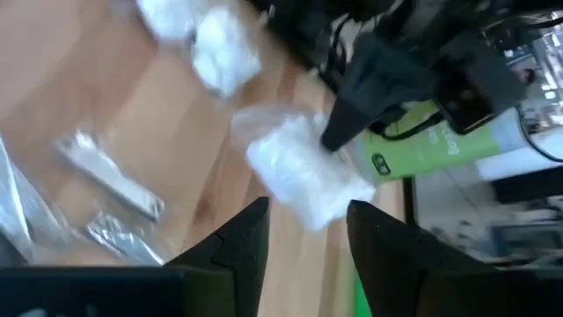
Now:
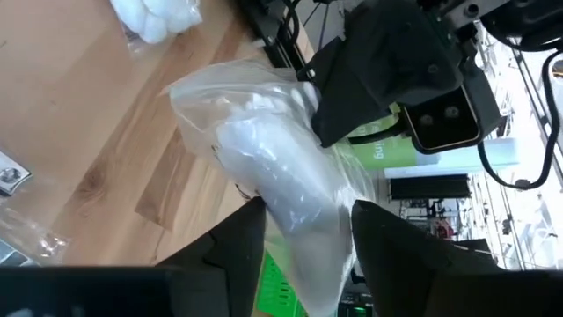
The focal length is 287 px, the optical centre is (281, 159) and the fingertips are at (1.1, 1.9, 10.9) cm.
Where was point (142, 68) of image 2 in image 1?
[224, 115]
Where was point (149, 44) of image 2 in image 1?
[227, 97]
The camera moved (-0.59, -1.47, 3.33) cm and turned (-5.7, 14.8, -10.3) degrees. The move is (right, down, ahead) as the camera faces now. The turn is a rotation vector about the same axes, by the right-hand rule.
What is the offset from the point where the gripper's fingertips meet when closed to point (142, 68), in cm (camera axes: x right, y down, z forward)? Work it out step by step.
Match in image 1: (224, 115)
Lens distortion: small, but the point shifts too little to triangulate reliably
Estimated depth ~ 23.1 cm
Right of the camera = (x - centre x) * depth / focal length = (142 - 281) * 23.1 / 287 = -11.2 cm
Down from the camera = (y - centre y) * depth / focal length = (68 - 159) * 23.1 / 287 = -7.3 cm
From the fingertips = (right, down, depth) - fingertips = (-11.2, -7.3, 23.1) - (1.1, 1.9, 10.9) = (-12.3, -9.2, 12.2) cm
Between the fingers? no
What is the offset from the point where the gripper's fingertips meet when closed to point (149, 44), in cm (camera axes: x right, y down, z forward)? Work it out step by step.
Match in image 1: (227, 97)
Lens distortion: small
With the camera's turn undone = (227, 97) rotated by (5.7, -14.8, 10.3) degrees = (158, 43)
Disparity in x = 158 - 149 = 9 px, too small to triangulate
Estimated depth ~ 23.9 cm
Right of the camera = (x - centre x) * depth / focal length = (149 - 281) * 23.9 / 287 = -11.0 cm
Down from the camera = (y - centre y) * depth / focal length = (44 - 159) * 23.9 / 287 = -9.6 cm
From the fingertips = (right, down, depth) - fingertips = (-11.0, -9.6, 23.9) - (1.1, 1.9, 10.9) = (-12.1, -11.5, 13.0) cm
Between the fingers? no
